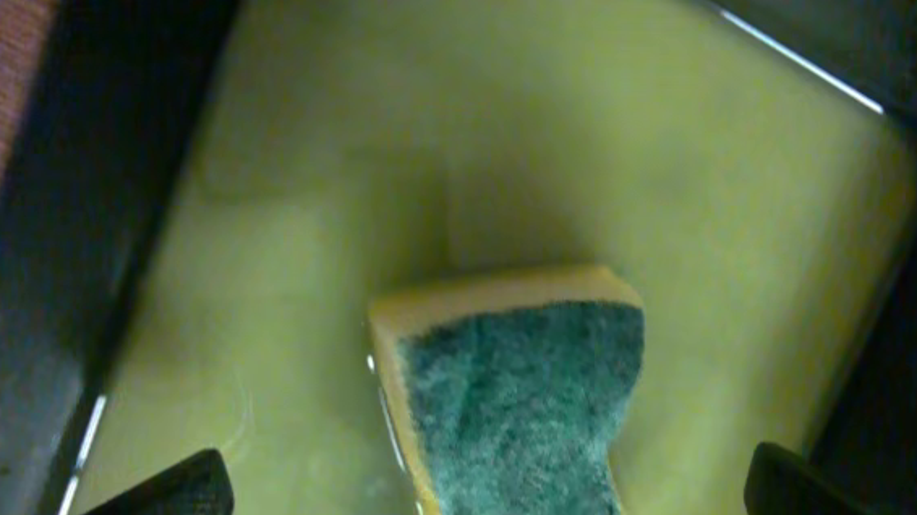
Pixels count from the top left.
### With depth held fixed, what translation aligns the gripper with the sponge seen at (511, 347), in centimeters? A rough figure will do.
0 right, 2 up

